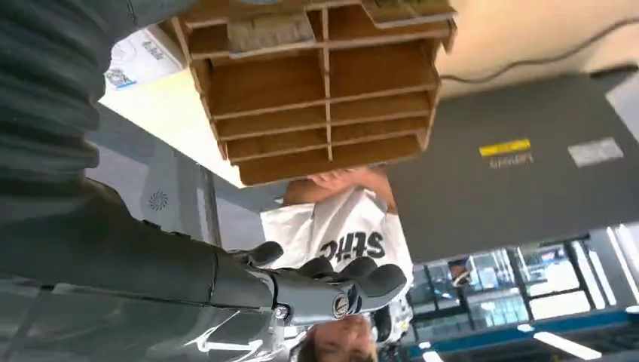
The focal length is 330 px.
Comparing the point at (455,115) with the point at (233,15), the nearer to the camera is the point at (233,15).
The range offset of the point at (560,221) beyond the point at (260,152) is 115 mm.
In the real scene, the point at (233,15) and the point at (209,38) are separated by 31 mm, point to point.
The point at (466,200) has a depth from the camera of 451 mm.
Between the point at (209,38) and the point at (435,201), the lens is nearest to the point at (209,38).
